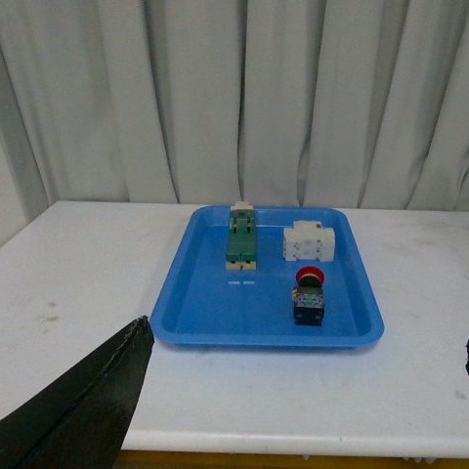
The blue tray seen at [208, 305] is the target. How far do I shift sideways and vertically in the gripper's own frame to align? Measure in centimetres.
Left by 8.6 centimetres and down by 25.7 centimetres
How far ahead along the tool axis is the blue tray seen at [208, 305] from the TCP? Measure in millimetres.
Roughly 320 millimetres
